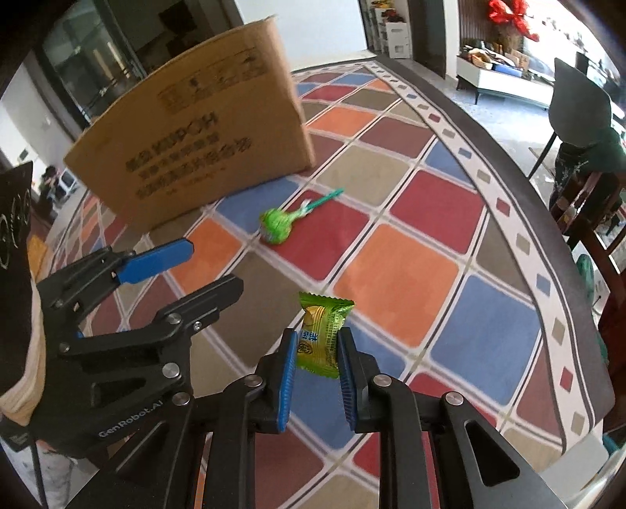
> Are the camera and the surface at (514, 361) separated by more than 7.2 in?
No
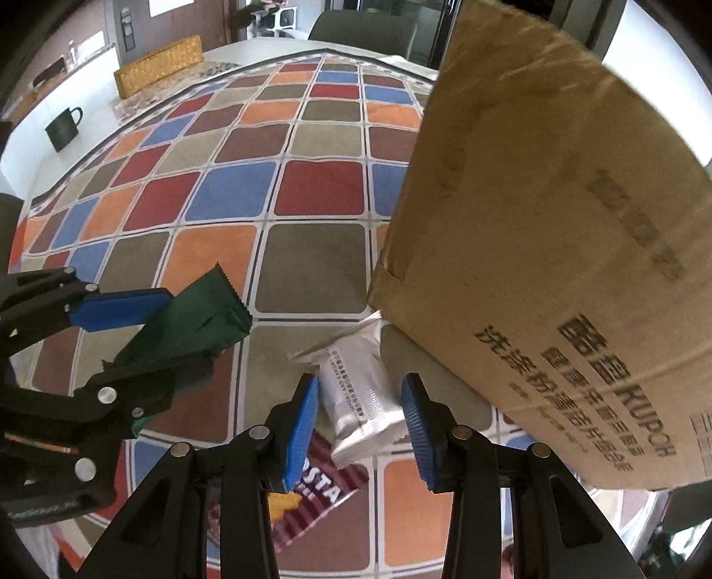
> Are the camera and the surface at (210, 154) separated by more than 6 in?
Yes
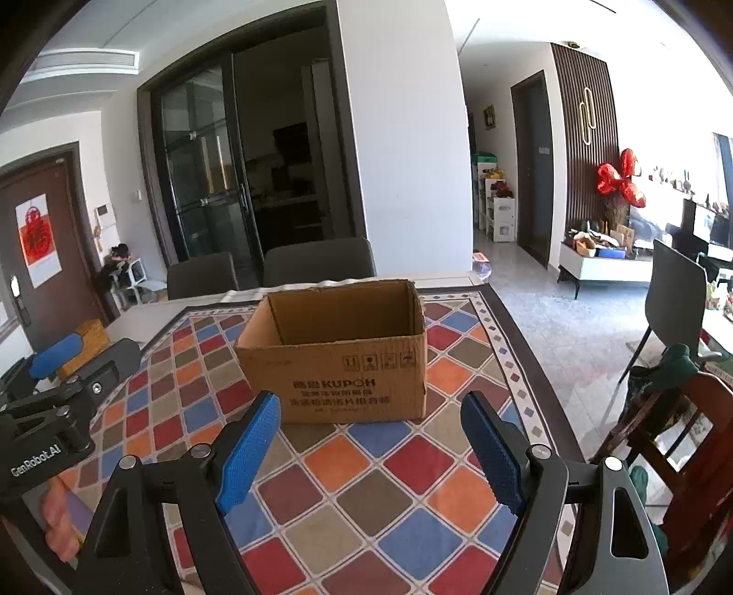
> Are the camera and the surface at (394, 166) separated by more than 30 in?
Yes
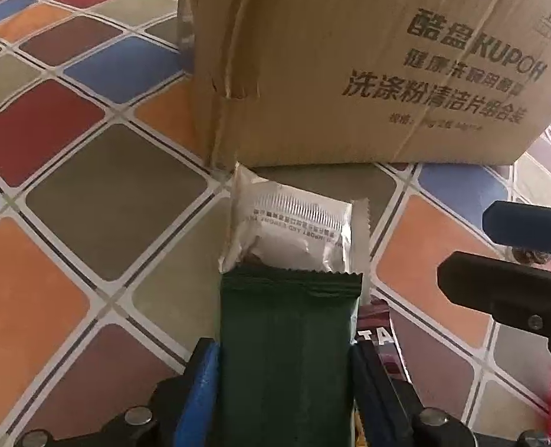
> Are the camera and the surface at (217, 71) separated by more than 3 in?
Yes
